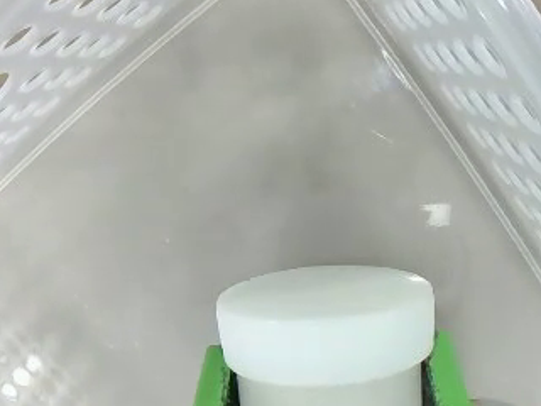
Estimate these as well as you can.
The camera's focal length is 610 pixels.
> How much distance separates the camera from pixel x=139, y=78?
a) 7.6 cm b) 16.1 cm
b
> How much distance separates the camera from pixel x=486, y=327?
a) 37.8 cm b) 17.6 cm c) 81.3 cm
b
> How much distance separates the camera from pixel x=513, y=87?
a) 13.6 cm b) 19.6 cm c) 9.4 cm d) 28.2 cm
c
